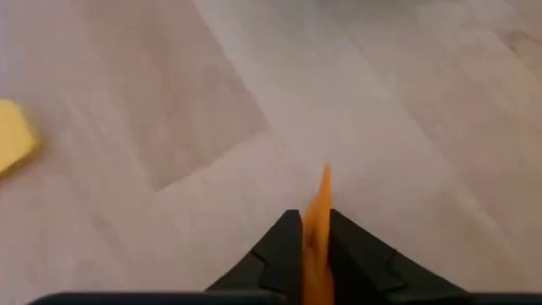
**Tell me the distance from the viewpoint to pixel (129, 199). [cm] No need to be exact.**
about 12 centimetres

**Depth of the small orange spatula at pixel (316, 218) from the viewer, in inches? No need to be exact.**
about 4 inches

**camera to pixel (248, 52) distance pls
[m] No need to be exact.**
about 0.13 metres

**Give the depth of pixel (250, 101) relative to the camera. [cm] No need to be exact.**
about 13 centimetres

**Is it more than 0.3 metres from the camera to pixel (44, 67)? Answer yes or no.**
no

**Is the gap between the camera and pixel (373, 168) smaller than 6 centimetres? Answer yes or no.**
no

